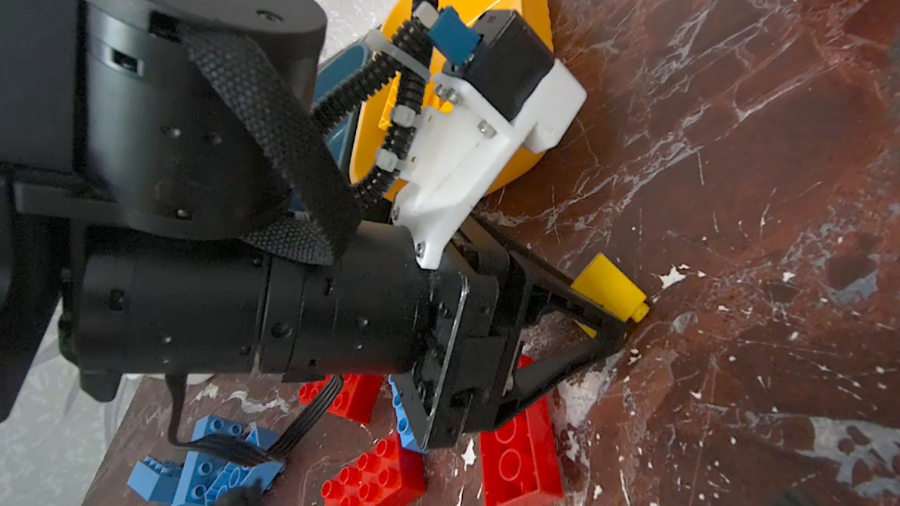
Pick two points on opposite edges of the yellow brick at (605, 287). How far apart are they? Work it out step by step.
True span ≈ 3.6 cm
Opposite edges: (585, 269), (642, 319)
Apparent span = √((642 - 585)² + (319 - 269)²) = 76 px
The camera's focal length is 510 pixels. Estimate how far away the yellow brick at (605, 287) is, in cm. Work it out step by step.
Depth = focal length · true span / apparent span = 510 · 3.6 / 76 = 24.2 cm
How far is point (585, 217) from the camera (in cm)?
30.8
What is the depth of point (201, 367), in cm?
16.5
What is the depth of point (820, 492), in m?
0.180
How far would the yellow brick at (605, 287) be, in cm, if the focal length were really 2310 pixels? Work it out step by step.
Depth = focal length · true span / apparent span = 2310 · 3.6 / 76 = 109.4 cm
